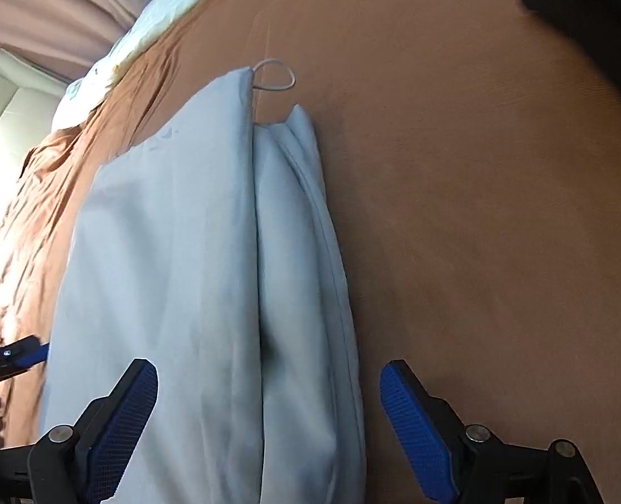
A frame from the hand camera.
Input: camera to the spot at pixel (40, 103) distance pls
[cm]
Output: 127.1 cm
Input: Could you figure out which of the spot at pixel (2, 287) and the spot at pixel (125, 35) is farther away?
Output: the spot at pixel (125, 35)
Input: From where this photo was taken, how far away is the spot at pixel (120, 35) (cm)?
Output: 116.2 cm
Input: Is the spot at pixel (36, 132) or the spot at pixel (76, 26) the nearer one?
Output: the spot at pixel (76, 26)
